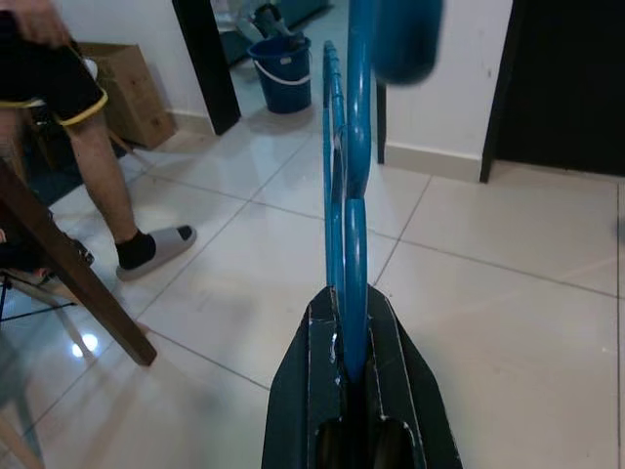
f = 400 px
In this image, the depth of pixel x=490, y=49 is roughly 94.7 centimeters.
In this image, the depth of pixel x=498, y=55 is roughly 94.7 centimeters.
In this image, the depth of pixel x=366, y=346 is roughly 7.3 centimeters.
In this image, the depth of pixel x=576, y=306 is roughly 86.5 centimeters.
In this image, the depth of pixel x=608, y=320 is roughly 83.2 centimeters.
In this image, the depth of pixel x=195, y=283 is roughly 106.5 centimeters.
